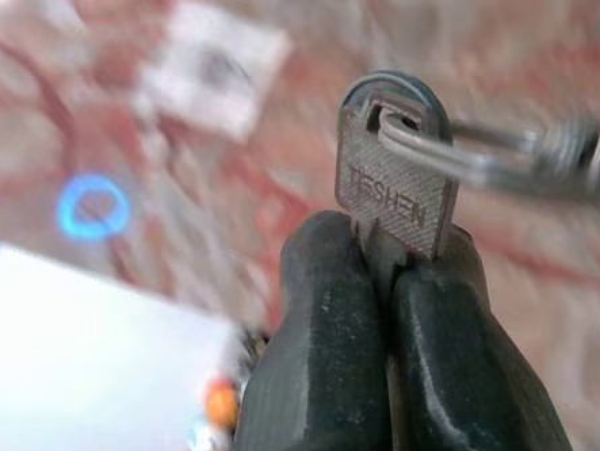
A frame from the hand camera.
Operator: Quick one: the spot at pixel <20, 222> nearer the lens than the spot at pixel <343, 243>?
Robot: no
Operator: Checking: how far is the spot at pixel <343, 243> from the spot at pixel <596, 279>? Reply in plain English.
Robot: I'd say 52.9 centimeters.
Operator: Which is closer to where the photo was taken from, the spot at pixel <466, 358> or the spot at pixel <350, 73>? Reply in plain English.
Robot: It looks like the spot at pixel <466, 358> is nearer.
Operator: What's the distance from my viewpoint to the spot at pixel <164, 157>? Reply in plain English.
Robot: Somewhere near 47.7 centimeters.
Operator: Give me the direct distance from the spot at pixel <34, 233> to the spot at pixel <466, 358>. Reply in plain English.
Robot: Close to 46.5 centimeters.
